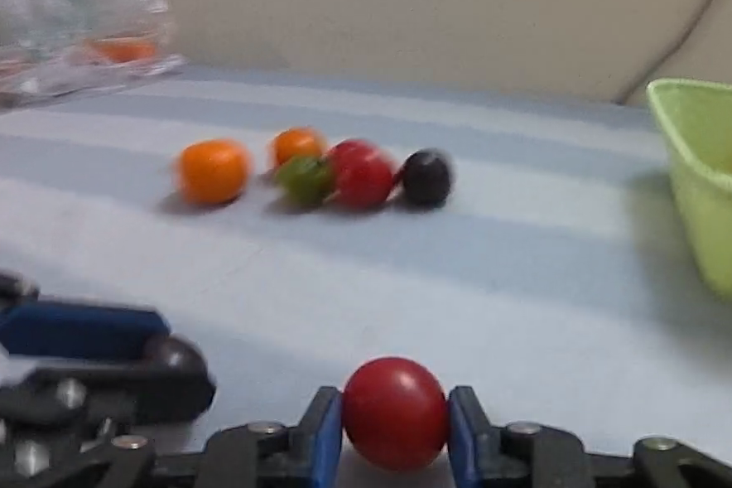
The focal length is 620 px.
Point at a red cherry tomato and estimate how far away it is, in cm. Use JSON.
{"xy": [397, 412], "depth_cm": 13.1}
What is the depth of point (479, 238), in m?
0.27
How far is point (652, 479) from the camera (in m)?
0.07
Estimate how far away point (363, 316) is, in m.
0.22
